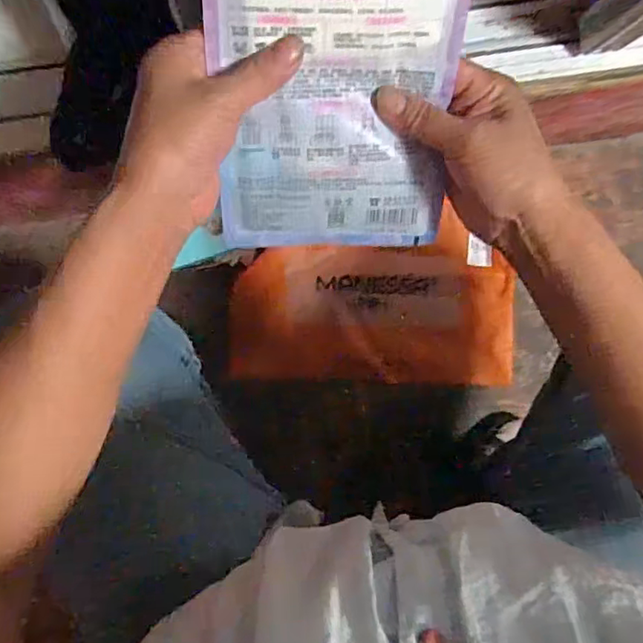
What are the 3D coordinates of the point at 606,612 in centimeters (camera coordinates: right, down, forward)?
(9.9, 10.1, 21.4)

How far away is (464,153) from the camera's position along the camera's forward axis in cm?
30.6

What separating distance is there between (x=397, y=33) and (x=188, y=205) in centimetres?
13.9

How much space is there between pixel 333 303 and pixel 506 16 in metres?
0.374

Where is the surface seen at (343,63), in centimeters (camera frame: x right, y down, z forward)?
(1.2, -13.8, 30.2)

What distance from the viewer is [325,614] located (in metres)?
0.217

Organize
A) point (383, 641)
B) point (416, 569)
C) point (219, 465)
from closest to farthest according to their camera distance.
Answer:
point (383, 641) → point (416, 569) → point (219, 465)

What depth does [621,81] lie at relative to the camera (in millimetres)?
564

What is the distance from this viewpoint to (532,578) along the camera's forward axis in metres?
0.229

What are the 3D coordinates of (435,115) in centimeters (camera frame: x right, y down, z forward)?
(6.1, -11.0, 30.7)

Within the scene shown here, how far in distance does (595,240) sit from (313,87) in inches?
6.64

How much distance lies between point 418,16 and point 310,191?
0.109 meters

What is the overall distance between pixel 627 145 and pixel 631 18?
1.164 ft

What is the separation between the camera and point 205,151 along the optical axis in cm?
27.7

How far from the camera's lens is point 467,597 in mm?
220

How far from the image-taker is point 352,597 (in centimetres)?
22.6

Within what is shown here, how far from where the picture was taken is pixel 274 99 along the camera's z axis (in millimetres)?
304

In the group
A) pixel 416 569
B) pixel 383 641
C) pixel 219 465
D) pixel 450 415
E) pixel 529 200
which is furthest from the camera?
pixel 450 415

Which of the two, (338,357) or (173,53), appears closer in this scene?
(173,53)

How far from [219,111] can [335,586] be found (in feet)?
0.698

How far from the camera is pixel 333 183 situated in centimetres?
33.6

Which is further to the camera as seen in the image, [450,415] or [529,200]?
[450,415]

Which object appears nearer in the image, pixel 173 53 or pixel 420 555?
pixel 420 555
